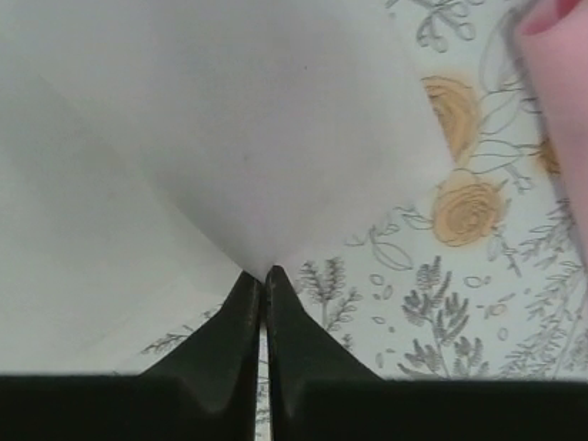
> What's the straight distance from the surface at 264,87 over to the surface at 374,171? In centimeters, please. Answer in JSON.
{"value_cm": 4.8}
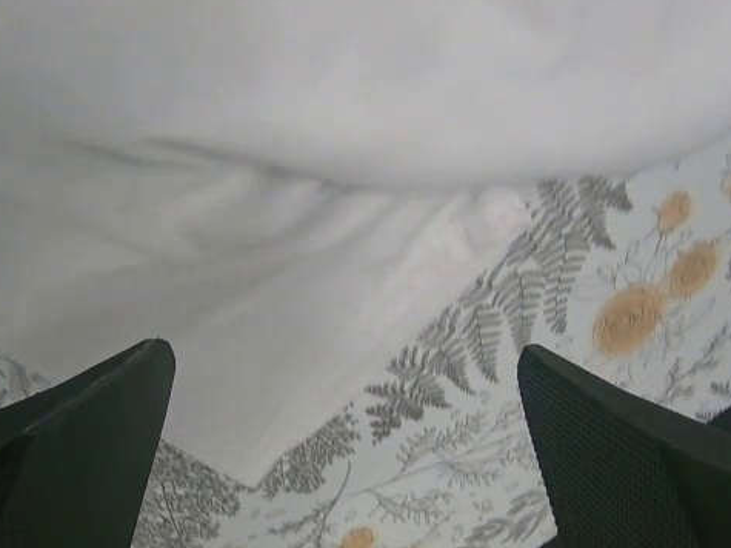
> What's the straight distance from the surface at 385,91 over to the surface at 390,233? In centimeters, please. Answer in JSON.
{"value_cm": 5.3}
